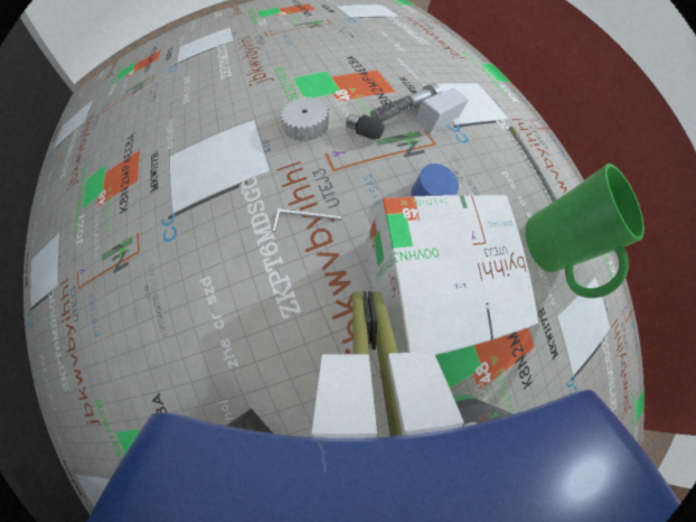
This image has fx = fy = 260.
| greater camera distance (the bolt at (x=405, y=102), the cylinder at (x=435, y=182)) | bolt |
| nearest to cam (the box at (x=450, y=271)|the plug at (x=365, y=126)) | box |
| the cylinder at (x=435, y=182) / the point at (x=246, y=142) distance (meters) | 0.19 |
| the block at (x=441, y=110) rearward offset from the mug at (x=588, y=229) (meters) | 0.07 |
| viewer distance to the point at (x=511, y=36) (meters) | 0.34 |
| farther target (the point at (x=442, y=154), the point at (x=289, y=298)) | point at (x=442, y=154) |
| lens-to-gear at (x=304, y=119) distance (meters) | 0.21 |
| estimated depth of the hex key at (x=301, y=213) (meters) | 0.21 |
